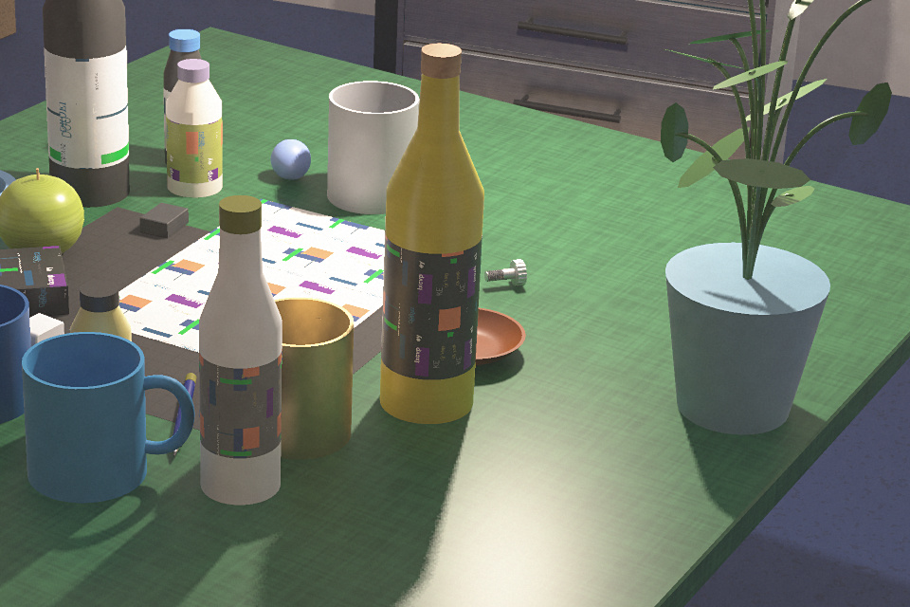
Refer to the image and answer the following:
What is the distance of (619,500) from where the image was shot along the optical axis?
1.649 m

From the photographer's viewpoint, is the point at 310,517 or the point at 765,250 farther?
the point at 765,250

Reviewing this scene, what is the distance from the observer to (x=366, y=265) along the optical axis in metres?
1.994

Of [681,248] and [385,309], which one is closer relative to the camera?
[385,309]

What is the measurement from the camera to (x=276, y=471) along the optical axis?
1.628 m

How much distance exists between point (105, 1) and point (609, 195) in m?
0.526

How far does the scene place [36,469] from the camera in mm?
1616

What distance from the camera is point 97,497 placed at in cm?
161.3

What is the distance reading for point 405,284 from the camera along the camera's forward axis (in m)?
1.690

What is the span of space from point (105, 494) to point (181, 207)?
0.496 metres

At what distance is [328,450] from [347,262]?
345 millimetres

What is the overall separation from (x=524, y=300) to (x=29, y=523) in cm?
54.1

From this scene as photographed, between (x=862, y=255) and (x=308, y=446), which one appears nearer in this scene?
(x=308, y=446)

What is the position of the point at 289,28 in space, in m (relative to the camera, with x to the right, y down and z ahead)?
(-0.328, -0.545, 4.336)

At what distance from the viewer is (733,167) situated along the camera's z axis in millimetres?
1612

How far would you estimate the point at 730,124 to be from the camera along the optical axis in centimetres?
313.6

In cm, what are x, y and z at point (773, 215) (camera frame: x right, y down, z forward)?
(31.2, -8.6, 213.4)
